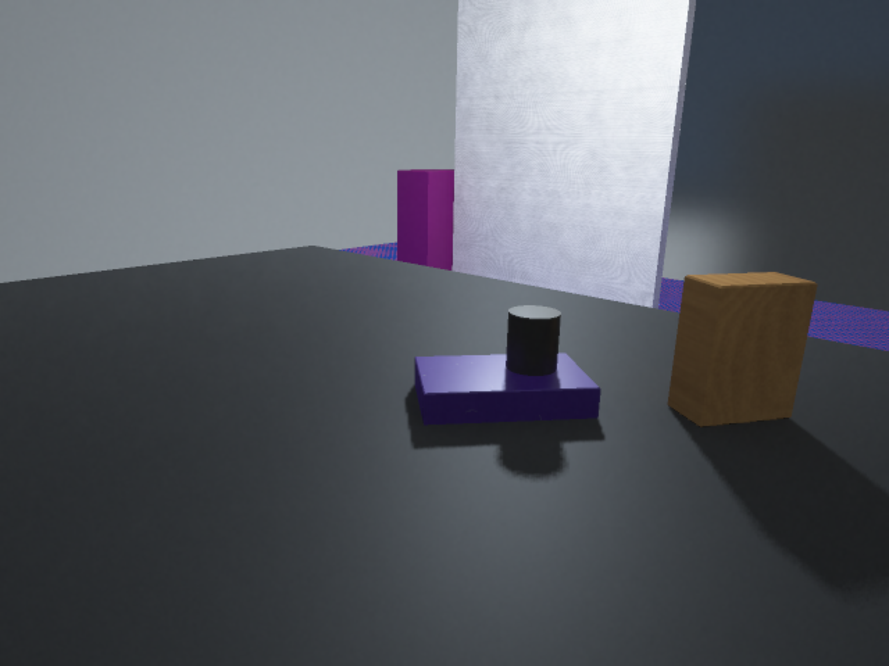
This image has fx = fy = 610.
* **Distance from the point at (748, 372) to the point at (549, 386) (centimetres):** 8
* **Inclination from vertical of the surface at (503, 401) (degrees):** 0
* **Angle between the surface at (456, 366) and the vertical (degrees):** 90
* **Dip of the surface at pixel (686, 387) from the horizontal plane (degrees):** 90
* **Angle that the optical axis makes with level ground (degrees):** 17
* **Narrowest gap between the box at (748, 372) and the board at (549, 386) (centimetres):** 3
